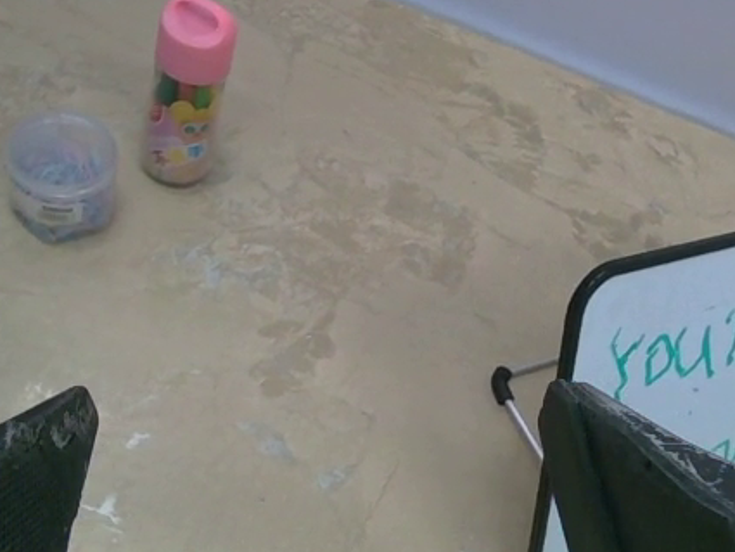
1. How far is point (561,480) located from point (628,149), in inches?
23.0 inches
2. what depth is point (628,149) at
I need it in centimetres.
66.9 centimetres
